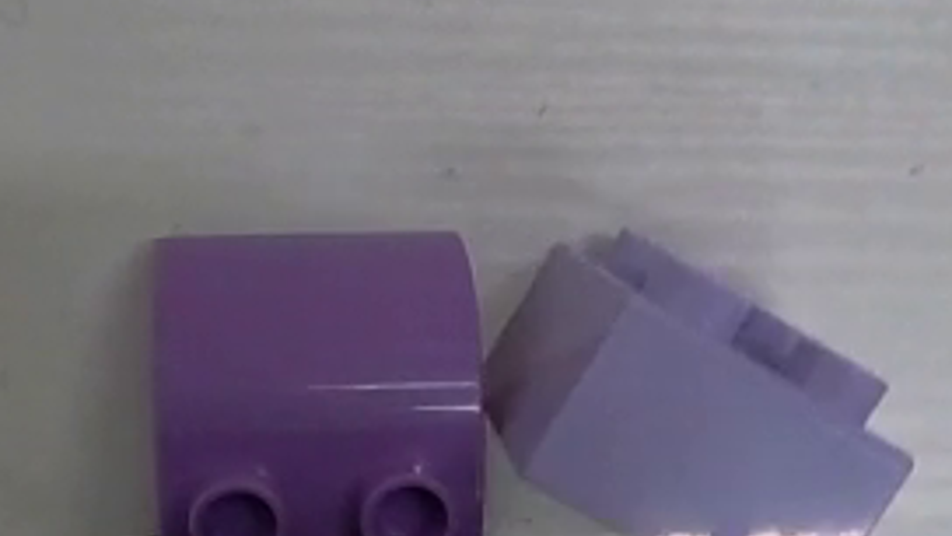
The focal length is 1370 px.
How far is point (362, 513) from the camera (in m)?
0.129
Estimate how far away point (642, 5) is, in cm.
14.0
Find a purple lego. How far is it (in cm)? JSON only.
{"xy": [320, 439], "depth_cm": 13.0}
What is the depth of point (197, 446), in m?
0.129
